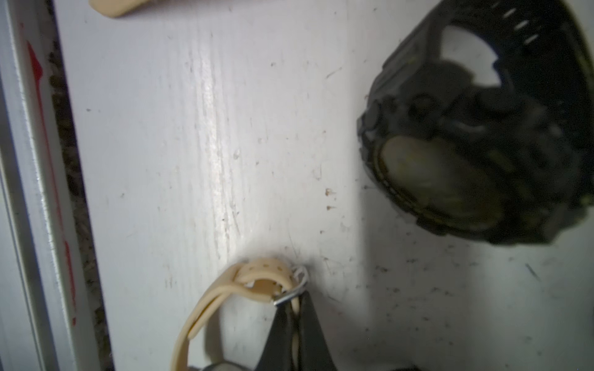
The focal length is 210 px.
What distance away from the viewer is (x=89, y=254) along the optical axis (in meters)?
0.107

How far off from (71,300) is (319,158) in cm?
13.8

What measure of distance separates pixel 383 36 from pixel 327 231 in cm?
8.3

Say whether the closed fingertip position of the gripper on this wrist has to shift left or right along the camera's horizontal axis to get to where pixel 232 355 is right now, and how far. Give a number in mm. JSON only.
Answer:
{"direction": "left", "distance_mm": 32}

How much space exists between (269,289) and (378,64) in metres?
0.100

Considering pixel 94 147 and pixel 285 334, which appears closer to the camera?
pixel 285 334

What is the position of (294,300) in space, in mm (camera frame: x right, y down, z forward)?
(-1, 43, 82)

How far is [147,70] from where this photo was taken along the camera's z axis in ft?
0.300

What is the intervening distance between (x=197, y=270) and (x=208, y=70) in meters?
0.085

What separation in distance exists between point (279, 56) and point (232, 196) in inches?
2.42

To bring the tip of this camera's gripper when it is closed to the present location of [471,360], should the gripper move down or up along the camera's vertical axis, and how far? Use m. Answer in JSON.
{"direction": "down", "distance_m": 0.030}

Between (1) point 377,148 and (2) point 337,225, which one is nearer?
(1) point 377,148

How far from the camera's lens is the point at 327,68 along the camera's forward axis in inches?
3.57

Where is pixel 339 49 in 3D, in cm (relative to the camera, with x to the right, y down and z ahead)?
(1.9, -5.4, 9.0)

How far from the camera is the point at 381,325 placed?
0.100m

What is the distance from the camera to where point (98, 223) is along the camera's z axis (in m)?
0.097

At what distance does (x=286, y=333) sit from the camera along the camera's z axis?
2.73 inches

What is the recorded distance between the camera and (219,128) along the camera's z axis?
0.093 metres

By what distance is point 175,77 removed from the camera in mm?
92

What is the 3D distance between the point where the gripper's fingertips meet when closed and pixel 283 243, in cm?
2.5

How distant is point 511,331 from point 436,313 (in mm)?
37

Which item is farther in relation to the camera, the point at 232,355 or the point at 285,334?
the point at 232,355

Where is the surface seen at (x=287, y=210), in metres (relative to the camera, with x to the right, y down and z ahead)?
(-0.003, 0.011, 0.096)

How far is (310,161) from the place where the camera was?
94 millimetres

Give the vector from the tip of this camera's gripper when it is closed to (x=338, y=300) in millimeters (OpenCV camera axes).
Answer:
(20, 1, 4)
